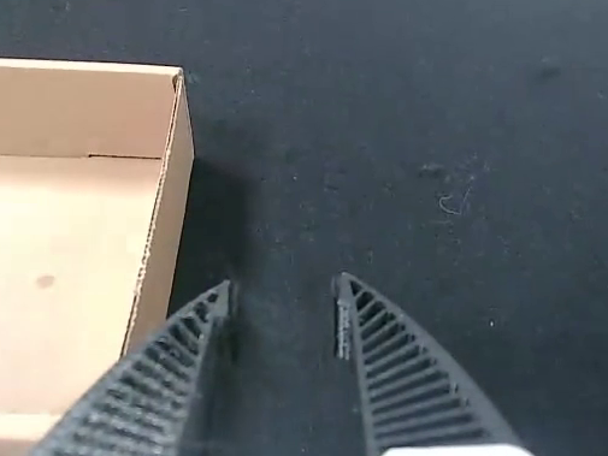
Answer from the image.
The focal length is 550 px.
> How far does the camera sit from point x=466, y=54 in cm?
32.2
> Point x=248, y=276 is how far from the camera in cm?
22.8
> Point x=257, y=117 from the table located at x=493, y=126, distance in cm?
12.3
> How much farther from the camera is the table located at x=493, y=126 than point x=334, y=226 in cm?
4.2
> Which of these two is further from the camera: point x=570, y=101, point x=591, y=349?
point x=570, y=101
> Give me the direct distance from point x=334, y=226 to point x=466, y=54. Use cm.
15.1
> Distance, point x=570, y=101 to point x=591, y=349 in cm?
14.8
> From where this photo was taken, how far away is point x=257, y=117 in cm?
28.6
